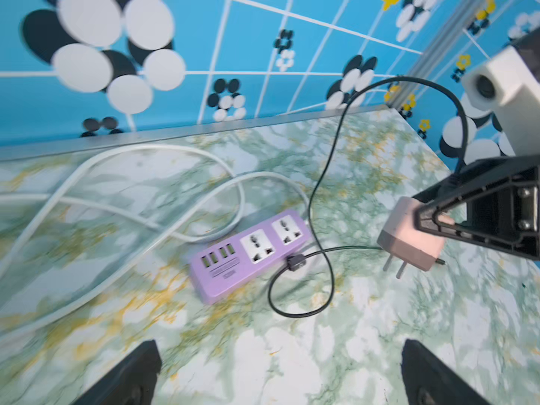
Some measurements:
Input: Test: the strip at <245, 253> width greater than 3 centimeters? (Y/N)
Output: Y
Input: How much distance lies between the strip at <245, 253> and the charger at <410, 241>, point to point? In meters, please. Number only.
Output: 0.181
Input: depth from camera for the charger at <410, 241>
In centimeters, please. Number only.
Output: 20.2
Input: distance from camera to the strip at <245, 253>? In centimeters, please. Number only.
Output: 30.9
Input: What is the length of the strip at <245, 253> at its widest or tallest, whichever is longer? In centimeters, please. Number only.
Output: 16.8
